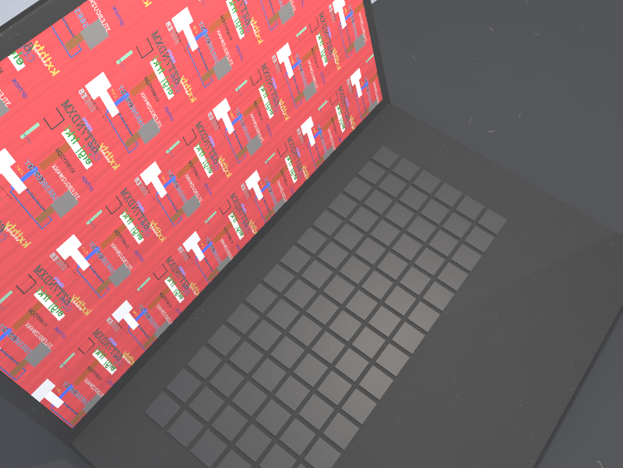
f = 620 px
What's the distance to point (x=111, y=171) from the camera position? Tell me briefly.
The camera sees point (x=111, y=171) at a depth of 32.9 cm.

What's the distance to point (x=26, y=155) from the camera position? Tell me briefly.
The camera sees point (x=26, y=155) at a depth of 29.0 cm.

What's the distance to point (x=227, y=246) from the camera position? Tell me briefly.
The camera sees point (x=227, y=246) at a depth of 42.0 cm.

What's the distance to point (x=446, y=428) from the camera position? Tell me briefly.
The camera sees point (x=446, y=428) at a depth of 38.2 cm.

